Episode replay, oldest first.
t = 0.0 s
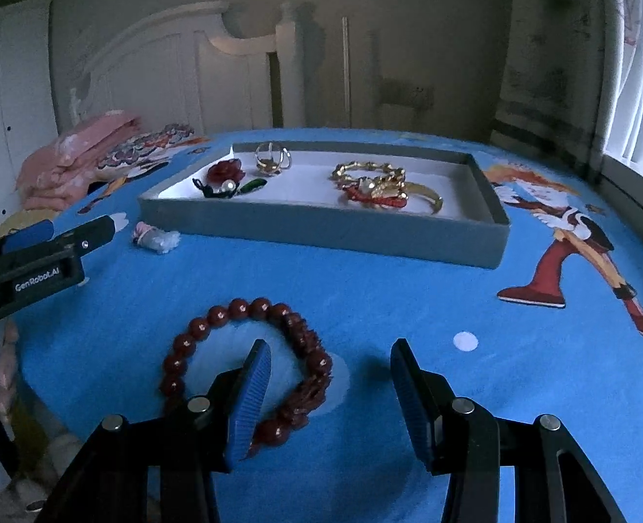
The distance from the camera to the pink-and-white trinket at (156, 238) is 212 mm.
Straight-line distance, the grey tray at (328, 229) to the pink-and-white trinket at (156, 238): 135 mm.
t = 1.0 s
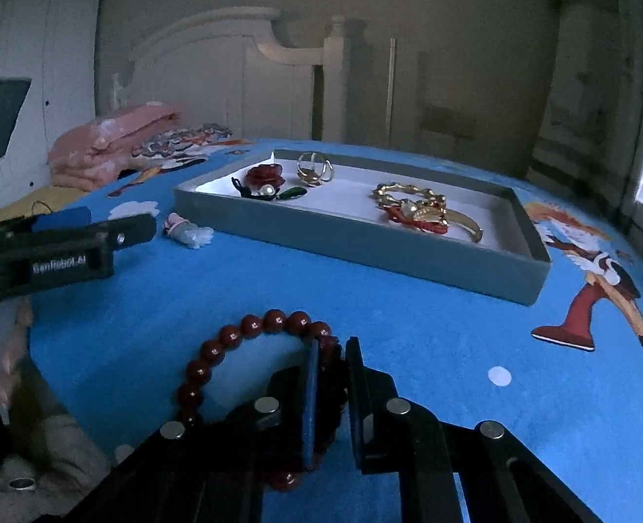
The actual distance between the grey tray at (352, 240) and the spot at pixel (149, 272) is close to 142 mm.
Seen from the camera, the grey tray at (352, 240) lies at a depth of 191 mm.
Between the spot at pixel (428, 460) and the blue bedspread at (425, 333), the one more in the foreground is the spot at pixel (428, 460).
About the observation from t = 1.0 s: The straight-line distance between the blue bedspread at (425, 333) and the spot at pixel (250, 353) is 88 mm.
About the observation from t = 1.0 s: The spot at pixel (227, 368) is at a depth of 125 mm.
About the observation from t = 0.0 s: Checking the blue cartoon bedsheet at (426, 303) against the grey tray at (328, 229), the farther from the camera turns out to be the grey tray.
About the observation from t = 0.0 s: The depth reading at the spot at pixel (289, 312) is 147 mm.
